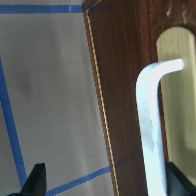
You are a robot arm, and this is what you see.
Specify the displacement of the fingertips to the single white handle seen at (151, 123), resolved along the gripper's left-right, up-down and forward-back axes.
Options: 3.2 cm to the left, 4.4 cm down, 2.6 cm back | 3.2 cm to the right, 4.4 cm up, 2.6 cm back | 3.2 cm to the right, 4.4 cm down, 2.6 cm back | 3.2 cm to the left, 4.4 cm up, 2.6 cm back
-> 3.2 cm to the right, 4.4 cm up, 2.6 cm back
